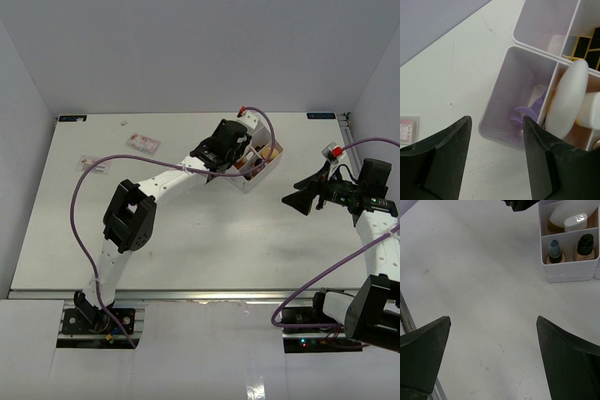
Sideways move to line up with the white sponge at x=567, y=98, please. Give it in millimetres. Right: 58 mm
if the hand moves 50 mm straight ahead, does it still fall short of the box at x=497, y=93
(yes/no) No
